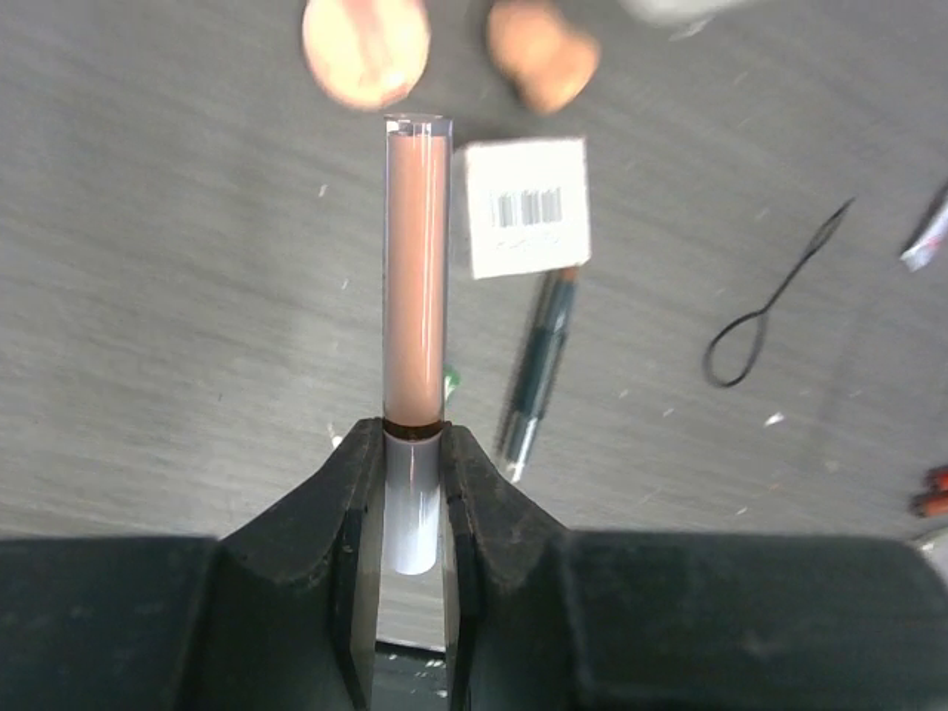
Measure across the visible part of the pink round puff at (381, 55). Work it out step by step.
True span: about 5.6 cm
Edge pixels: (304, 55), (427, 55)
Span in pixels = 427 - 304 = 123 px
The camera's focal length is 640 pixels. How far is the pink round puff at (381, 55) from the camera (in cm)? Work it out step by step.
Depth = focal length * true span / span in pixels = 640 * 5.6 / 123 = 29.1 cm
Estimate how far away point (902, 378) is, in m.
0.434
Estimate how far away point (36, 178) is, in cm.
27.0
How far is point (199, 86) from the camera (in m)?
0.281
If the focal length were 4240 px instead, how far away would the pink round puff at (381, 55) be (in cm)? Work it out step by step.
Depth = focal length * true span / span in pixels = 4240 * 5.6 / 123 = 193.0 cm
